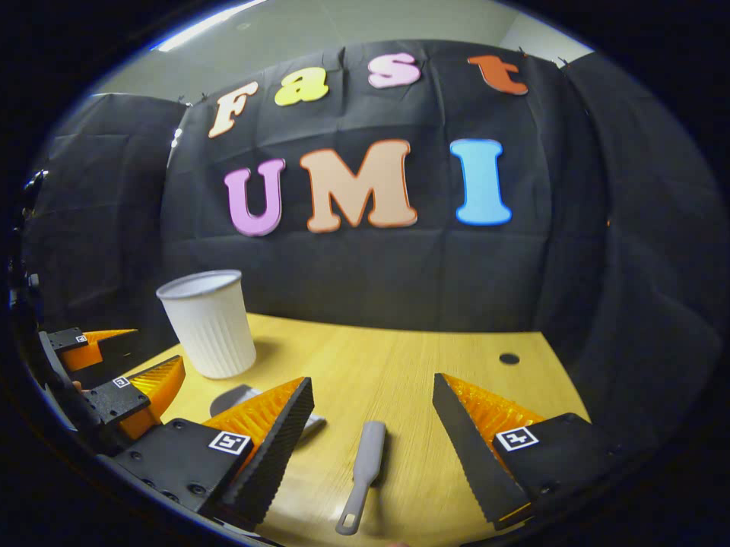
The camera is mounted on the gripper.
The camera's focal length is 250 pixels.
what's the real distance the spot at (x=462, y=188) to the spot at (x=474, y=202)
I need it in centimeters. Just the number.
4.3

What's the distance from my viewpoint to the spot at (x=401, y=293) (centimeters)? Just the number.
57.5

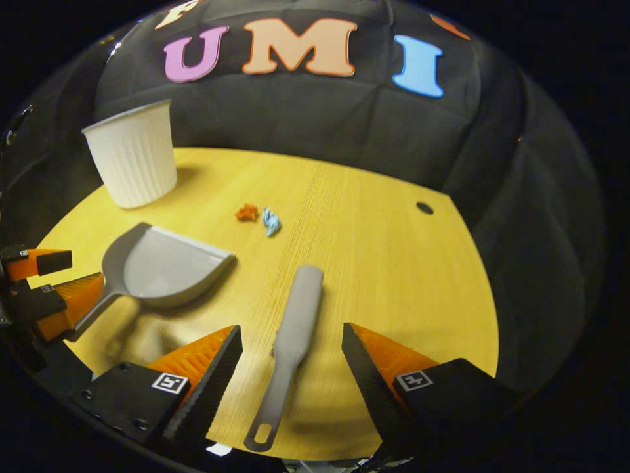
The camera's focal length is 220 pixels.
what's the real distance the spot at (x=234, y=396) to the spot at (x=210, y=358)
I need it in centimeters. Just the number.
11.5

What's the distance from my viewpoint to the spot at (x=350, y=343) (centimeters)? Just the number.
13.3

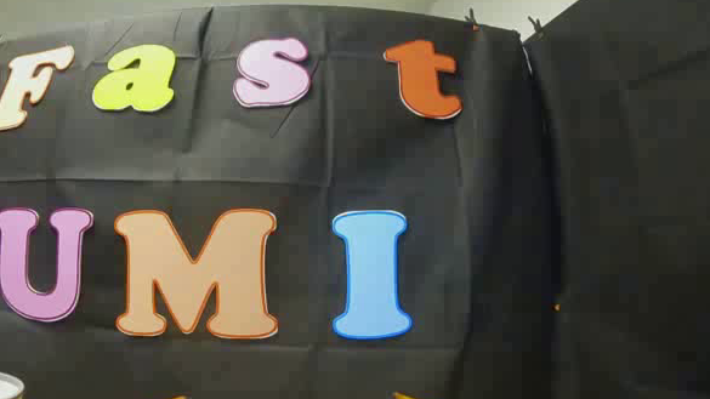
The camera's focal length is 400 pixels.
what's the real distance the spot at (x=137, y=180) to the spot at (x=500, y=85)
I need it in centimeters. Just the number.
92.1

What's the distance from my viewpoint to the spot at (x=500, y=85) (centimeters)? Just the number.
98.4

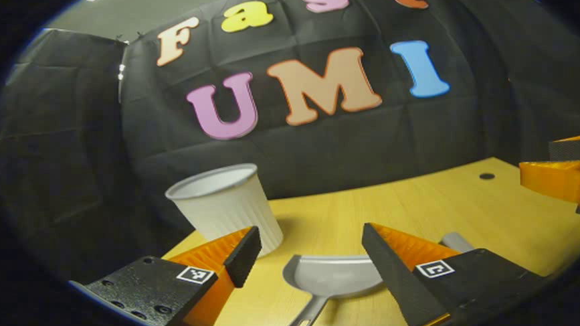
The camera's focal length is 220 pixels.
what's the real distance the spot at (x=413, y=255) to the spot at (x=402, y=277)
I need it in centimeters. Just the number.
2.4

What's the distance from my viewpoint to the spot at (x=413, y=255) (centimeters)? Just the number.
8.9

